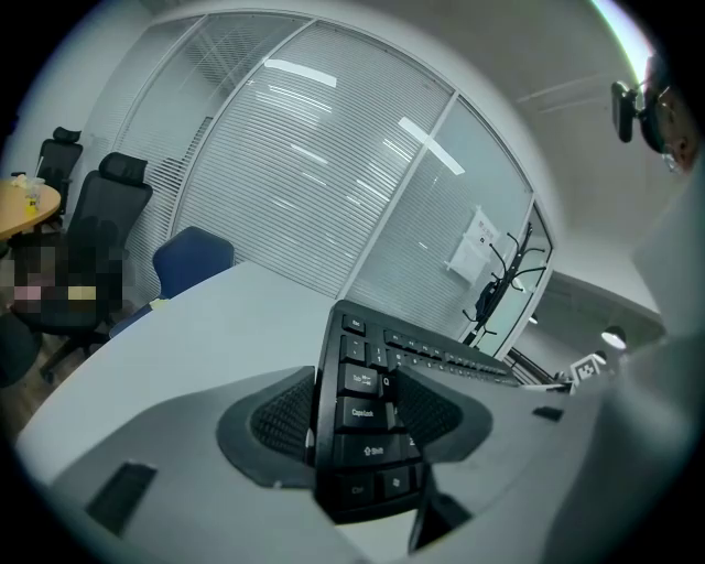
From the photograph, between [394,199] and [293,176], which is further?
[394,199]

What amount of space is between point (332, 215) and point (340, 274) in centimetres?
31.7

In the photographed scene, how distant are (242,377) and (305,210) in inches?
29.12

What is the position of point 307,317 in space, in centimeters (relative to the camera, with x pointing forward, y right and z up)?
(59.2, -17.0, -12.9)

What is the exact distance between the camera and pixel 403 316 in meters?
1.060

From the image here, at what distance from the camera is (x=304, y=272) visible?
0.858 meters

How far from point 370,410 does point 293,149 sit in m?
0.977

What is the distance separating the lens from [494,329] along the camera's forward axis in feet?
4.358

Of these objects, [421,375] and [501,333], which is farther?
[501,333]

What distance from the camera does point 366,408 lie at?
3.30 inches

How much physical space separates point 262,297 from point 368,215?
634 millimetres

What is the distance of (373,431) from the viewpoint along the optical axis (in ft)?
0.250

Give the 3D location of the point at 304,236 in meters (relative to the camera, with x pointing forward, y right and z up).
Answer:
(0.802, -0.250, 0.238)

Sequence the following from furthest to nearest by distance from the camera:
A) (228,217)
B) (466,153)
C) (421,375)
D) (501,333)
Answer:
(501,333), (466,153), (228,217), (421,375)

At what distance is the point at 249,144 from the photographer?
601 millimetres

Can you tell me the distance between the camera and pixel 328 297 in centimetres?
87.3

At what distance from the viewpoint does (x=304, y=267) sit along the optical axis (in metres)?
0.849

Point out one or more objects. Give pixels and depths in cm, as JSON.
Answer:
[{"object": "keyboard", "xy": [362, 414], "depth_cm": 8.0}]
